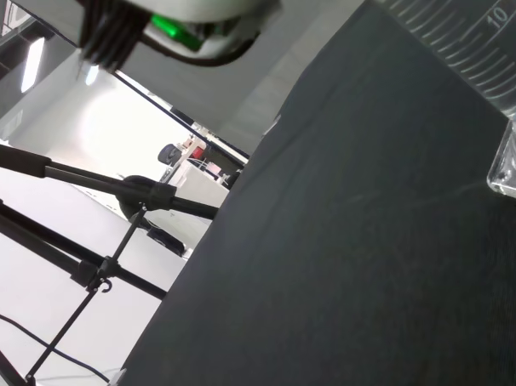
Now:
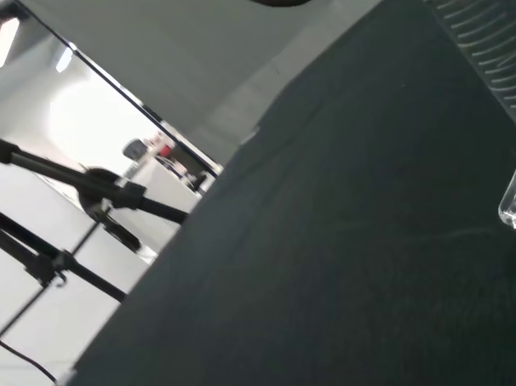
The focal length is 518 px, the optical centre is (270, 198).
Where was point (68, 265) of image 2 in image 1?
[112, 271]
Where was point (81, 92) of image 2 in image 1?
[110, 102]
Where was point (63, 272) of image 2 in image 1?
[108, 278]
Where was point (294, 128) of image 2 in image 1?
[313, 112]
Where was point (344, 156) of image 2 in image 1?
[360, 132]
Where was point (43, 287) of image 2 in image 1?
[91, 294]
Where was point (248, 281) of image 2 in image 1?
[275, 266]
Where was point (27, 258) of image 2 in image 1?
[71, 266]
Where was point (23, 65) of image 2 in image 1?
[53, 82]
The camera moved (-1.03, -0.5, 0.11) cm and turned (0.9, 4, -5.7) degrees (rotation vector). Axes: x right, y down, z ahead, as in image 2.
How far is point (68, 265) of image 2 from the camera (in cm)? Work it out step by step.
Same point in image 1: (112, 271)
Lens distortion: small
Without the rotation = (112, 271) rotated by (-0.9, -4, 5.7) degrees = (64, 263)
Disparity in x = 64 - 68 = -4 px, too small to triangulate
Depth by eye ≈ 85.4 cm
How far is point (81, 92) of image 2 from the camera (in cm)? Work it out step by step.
Same point in image 1: (110, 102)
Lens distortion: small
Without the rotation = (110, 102) rotated by (-0.9, -4, 5.7) degrees = (80, 91)
Disparity in x = 80 - 81 = -1 px, too small to triangulate
Depth by eye ≈ 471.3 cm
